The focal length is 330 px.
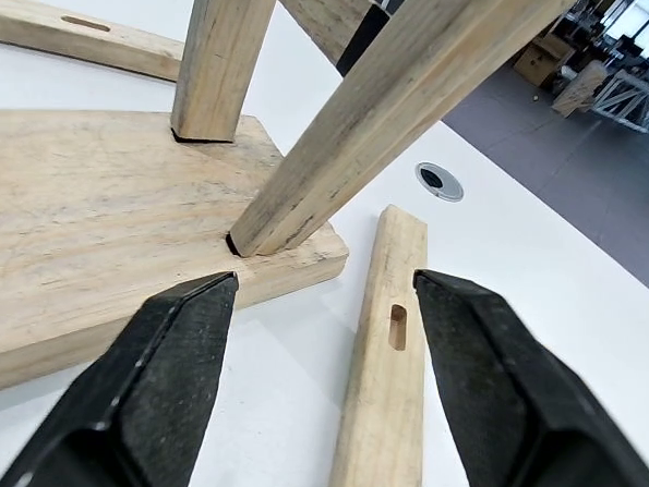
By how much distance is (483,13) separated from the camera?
0.274ft

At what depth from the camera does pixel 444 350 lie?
3.14 inches

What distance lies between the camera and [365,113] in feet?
0.353

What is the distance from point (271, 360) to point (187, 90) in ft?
0.500

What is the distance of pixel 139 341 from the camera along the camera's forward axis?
6.0 centimetres

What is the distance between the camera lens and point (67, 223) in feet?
0.485

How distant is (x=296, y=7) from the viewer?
140mm

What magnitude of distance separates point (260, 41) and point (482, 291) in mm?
177

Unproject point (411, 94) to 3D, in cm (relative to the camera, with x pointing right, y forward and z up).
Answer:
(2.6, 10.1, 4.4)

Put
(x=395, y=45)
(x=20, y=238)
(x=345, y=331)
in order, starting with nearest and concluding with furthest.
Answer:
(x=395, y=45) < (x=20, y=238) < (x=345, y=331)

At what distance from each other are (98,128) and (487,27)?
7.74 inches

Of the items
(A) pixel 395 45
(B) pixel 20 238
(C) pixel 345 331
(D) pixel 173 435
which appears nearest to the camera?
(D) pixel 173 435

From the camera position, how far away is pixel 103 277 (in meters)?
0.137

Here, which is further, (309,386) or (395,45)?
(309,386)

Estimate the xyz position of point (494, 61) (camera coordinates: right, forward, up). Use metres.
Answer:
(0.050, 0.100, 0.053)

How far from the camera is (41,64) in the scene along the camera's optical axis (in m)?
0.239

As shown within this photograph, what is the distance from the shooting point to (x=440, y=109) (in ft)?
0.364

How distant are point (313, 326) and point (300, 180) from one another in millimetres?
93

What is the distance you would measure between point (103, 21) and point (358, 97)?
265 millimetres

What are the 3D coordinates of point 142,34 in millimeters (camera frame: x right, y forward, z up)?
(-143, 270, 164)

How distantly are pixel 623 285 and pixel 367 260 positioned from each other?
1.060 ft

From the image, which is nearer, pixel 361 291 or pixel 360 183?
pixel 360 183
